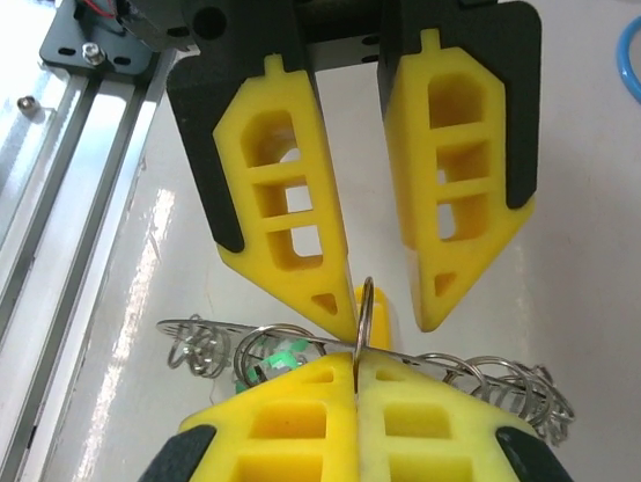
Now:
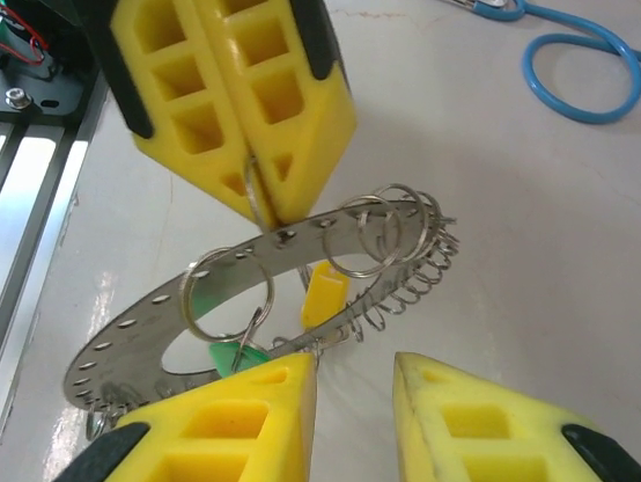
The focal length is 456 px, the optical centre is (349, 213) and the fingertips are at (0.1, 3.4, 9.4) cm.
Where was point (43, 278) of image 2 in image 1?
[111, 242]
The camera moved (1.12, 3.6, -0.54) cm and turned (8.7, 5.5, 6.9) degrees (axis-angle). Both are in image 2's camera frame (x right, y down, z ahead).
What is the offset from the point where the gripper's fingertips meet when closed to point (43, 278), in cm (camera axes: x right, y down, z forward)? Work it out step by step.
Same point in image 1: (111, 242)
Lens distortion: small
Without the rotation = (111, 242) rotated by (-8.7, -5.5, -6.9) degrees = (55, 350)
Parallax in y = 350 - 278 = 72 px
Pixels from centre = 350 - 213 = 137 px
Depth = (focal length * move down - pixels from centre * move ahead) / parallax = (456 * 3.6 - 137 * (-0.54)) / 72 = (1641.6 - (-73.98)) / 72 = 1715.58 / 72 = 23.8 cm
Right of the camera: about -16.2 cm
Down from the camera: about 3.5 cm
From the fingertips = (right, down, depth) - fingertips = (-16.2, 3.5, 23.8) - (0.1, 3.4, 9.4) = (-16.3, 0.1, 14.4) cm
Between the fingers? no
